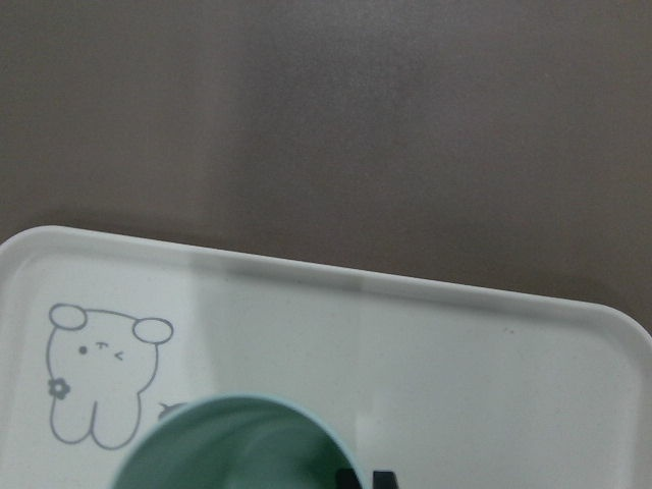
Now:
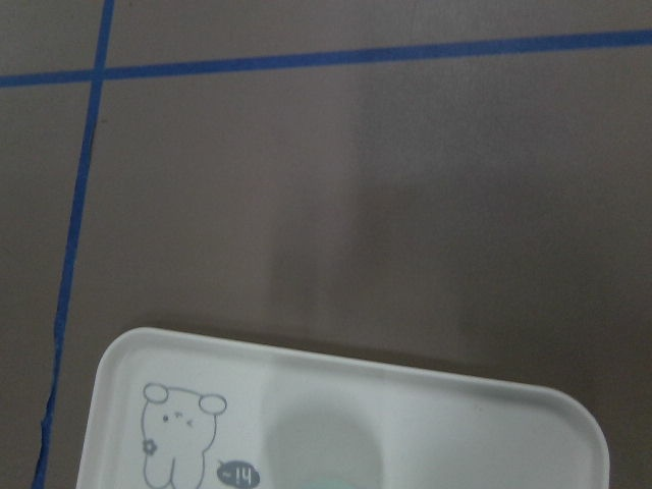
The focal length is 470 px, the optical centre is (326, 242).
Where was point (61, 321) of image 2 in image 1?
out of view
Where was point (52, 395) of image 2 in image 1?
out of view
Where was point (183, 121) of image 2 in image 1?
out of view
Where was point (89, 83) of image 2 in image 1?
out of view
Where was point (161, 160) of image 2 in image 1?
out of view
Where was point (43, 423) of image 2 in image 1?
out of view
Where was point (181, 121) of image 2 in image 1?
out of view
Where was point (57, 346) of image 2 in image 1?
out of view
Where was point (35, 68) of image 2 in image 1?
out of view
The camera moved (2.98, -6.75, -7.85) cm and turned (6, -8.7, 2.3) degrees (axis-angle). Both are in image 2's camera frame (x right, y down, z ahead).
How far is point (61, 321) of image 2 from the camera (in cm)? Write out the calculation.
Same point in image 1: out of view, so can't triangulate
Depth by eye ~ 34.7 cm
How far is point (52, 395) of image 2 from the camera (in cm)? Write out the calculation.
Same point in image 1: out of view, so can't triangulate
Depth by eye ~ 33.9 cm
